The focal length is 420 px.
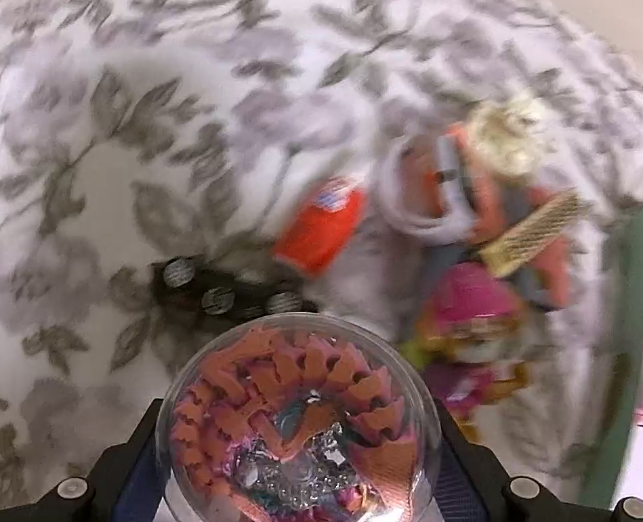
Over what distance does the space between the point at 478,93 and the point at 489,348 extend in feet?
0.55

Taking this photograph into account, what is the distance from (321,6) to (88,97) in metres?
0.16

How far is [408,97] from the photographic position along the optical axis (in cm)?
22.2

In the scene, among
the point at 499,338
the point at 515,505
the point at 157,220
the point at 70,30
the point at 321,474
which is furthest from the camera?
the point at 70,30

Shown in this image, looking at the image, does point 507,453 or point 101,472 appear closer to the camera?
point 101,472

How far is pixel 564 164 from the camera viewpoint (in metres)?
0.23

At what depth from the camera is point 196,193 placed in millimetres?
178

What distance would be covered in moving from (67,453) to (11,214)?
11.5 cm

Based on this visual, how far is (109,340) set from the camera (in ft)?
0.49

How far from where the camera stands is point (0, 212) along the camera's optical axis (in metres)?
0.16

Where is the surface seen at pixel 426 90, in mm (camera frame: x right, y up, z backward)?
(63, 101, -227)

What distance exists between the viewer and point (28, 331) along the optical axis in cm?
14.3

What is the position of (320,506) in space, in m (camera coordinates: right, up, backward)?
(0.001, -0.057, -0.085)

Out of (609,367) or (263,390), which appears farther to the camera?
(609,367)

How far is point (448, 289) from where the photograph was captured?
5.99 inches

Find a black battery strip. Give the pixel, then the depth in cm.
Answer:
(220, 295), 15.0 cm

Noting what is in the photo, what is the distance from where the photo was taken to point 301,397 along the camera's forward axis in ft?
0.32

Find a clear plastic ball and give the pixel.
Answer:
(297, 444)

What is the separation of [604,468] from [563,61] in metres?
0.30
